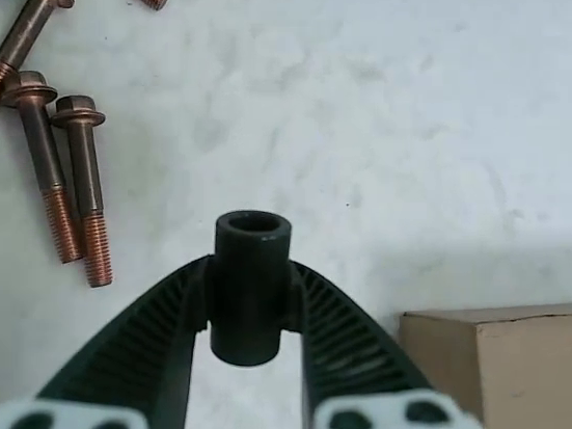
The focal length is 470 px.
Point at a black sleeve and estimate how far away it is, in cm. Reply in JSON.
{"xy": [251, 245], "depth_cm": 11.6}
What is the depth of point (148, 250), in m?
0.195
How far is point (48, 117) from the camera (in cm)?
18.4
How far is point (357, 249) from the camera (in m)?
0.217
